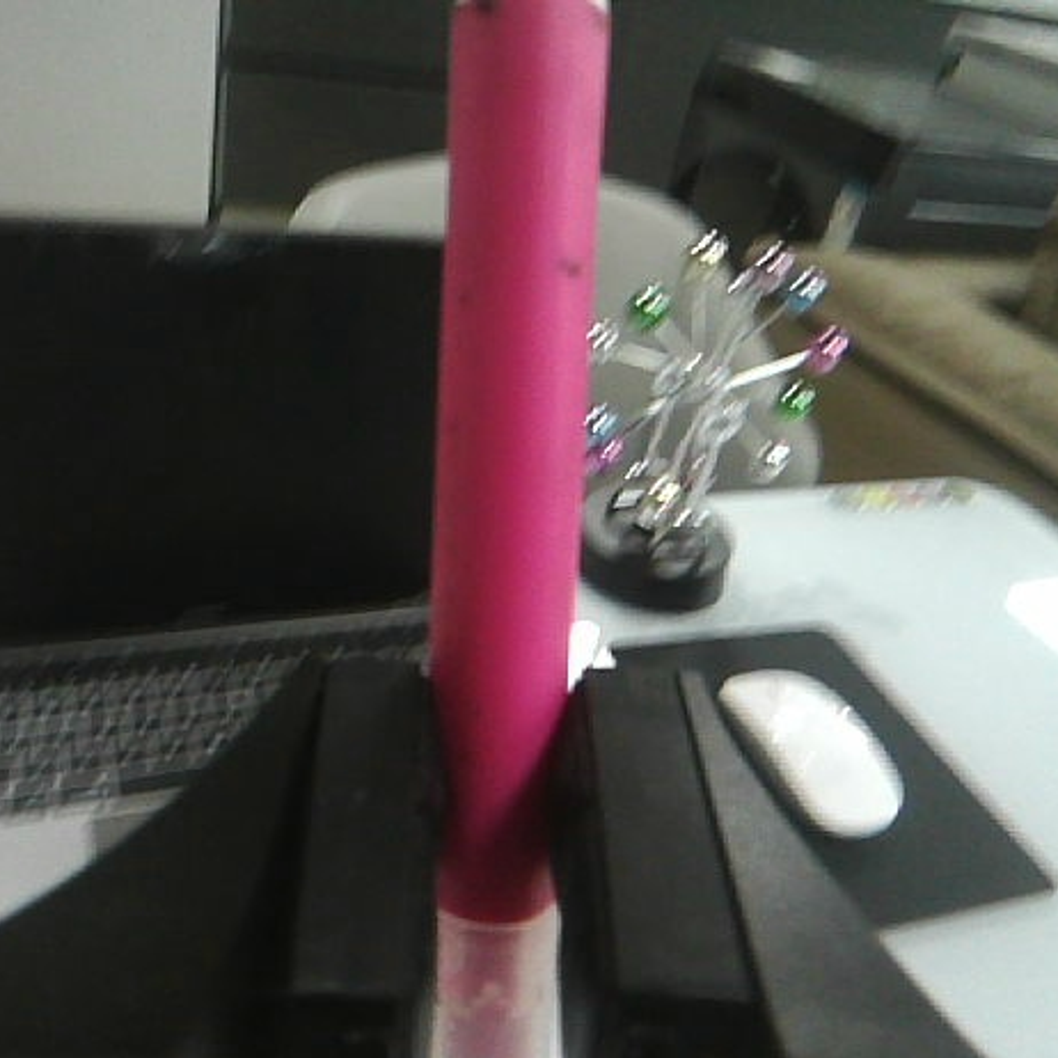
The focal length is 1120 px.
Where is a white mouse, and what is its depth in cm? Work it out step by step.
Location: (811, 743)
Opposite edges: (755, 671), (882, 828)
Span in the image = √((882 - 755)² + (828 - 671)²) = 202 px
Real span ≈ 11.0 cm
Depth = focal length × real span / span in the image = 1120 × 11.0 / 202 = 61.0 cm
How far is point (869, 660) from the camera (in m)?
0.696
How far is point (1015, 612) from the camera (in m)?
0.775
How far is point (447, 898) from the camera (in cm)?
11.2
